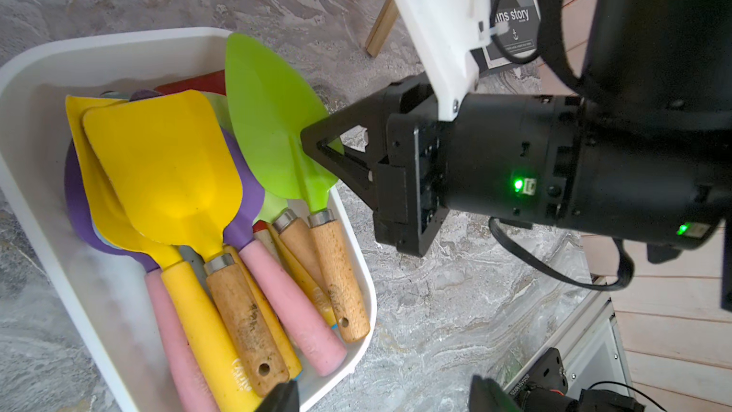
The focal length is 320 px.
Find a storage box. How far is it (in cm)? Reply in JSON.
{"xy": [2, 130], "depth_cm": 15.7}
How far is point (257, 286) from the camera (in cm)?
23.0
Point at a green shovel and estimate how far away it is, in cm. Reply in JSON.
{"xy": [271, 115], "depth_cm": 19.1}
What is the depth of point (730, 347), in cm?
51.0
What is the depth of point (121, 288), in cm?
21.8
